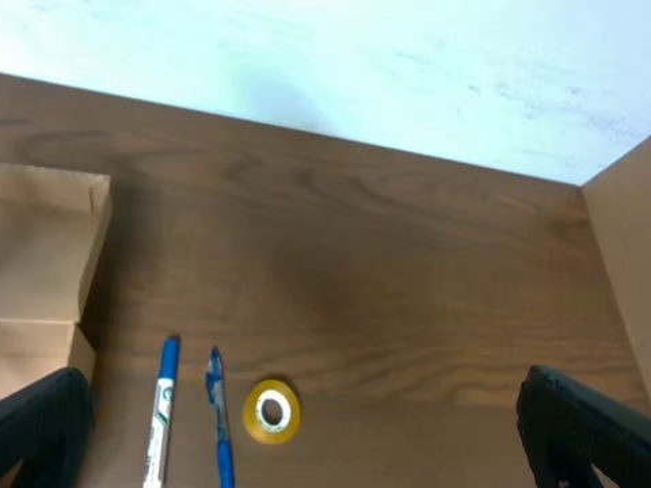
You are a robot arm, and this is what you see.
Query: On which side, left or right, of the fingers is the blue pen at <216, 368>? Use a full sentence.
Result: From the hand's current position, the blue pen at <216, 368> is to the left.
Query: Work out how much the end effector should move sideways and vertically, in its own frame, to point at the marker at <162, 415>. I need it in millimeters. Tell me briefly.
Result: You'd move 129 mm left and 240 mm down.
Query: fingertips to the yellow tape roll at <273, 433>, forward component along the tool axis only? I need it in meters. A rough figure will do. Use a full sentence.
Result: The fingertips would come level with the yellow tape roll at <273, 433> after a forward move of 0.23 m.
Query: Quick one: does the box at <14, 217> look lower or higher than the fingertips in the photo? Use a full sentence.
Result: In the photo, the box at <14, 217> appears higher than the fingertips.
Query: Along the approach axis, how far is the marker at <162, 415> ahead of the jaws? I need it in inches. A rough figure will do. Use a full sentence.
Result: The approach depth from the fingertips to the marker at <162, 415> is about 9 in.
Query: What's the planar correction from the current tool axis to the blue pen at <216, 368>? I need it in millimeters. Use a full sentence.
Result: It's 87 mm left and 227 mm down in the gripper's frame.
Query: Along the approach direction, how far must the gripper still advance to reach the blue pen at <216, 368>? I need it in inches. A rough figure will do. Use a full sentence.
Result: For the fingertips to be even with the blue pen at <216, 368>, the arm must advance 11 in.
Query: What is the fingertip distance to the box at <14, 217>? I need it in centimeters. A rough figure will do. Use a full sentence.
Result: Measured at the fingertips, my distance to the box at <14, 217> is 40 cm.
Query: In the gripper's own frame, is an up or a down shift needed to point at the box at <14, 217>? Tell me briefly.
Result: The gripper should go down.
